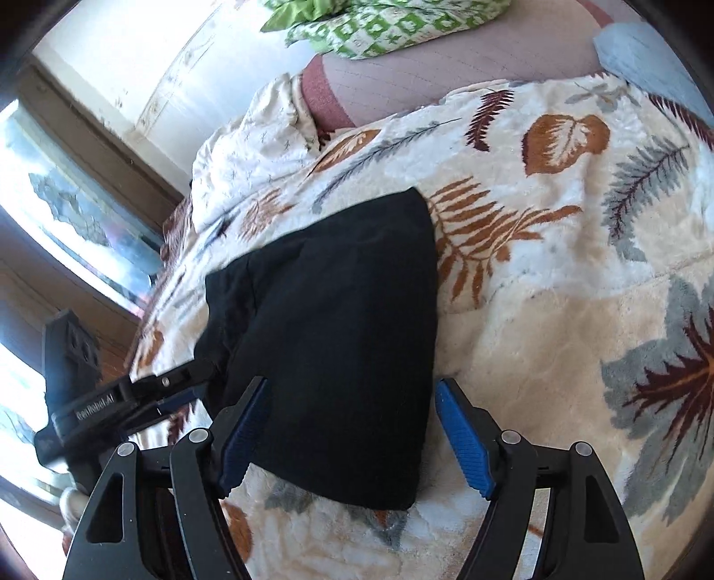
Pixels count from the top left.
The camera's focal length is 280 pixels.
At what distance from the camera does point column 479, row 117 appear? Give it in centimeters. Use a full sentence.
The image puts point column 479, row 117 at a depth of 28.5 cm.
Where along the depth axis is point column 367, row 98, counting from the camera? Give it in centimeters. Use a full sentence.
The z-distance from the camera to point column 367, row 98 is 44.6 cm.
What's the camera depth reading for point column 482, row 357? Give it in centimeters. Use a full sentence.
The z-distance from the camera to point column 482, row 357 is 13.4 cm.
what's the gap in depth from point column 262, row 486 to point column 299, row 149
Give it in centimeters. Use a full sentence.
The range offset of point column 299, row 149 beyond point column 262, row 486 is 31.0 cm.
Give the 3D distance separating point column 367, row 98 and point column 143, row 394. Give it in centimeters. Use a full sentence.
The distance of point column 367, row 98 from point column 143, row 394 is about 60.4 cm.
what depth is point column 338, row 239 at
Give it in centimeters. Use a full sentence.
The z-distance from the camera to point column 338, row 239 is 18.6 cm.
From where this photo was taken, how far away is point column 143, row 394? Give it in centimeters. Use a full sentence.
Along the camera's viewing axis, point column 143, row 394 is 13.4 cm out.
